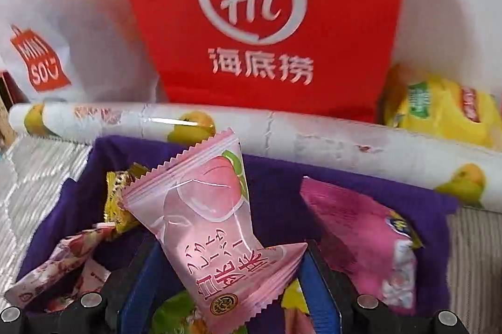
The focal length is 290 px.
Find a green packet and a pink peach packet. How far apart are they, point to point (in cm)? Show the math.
Green packet: at (178, 332), depth: about 15.5 cm
Pink peach packet: at (194, 200), depth: about 10.6 cm
Difference across the image: about 9.1 cm
Depth difference = 15.5 - 10.6 = 4.9 cm
Straight-line distance = sqrt(difference across the image^2 + depth difference^2) = sqrt(9.1^2 + 4.9^2) = 10.3 cm
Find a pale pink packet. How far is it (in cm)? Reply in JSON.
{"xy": [72, 250], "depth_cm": 20.7}
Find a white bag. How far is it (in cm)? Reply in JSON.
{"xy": [72, 15], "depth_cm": 21.8}
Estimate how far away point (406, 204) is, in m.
0.202
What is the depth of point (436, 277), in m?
0.161
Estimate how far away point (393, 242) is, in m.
0.157
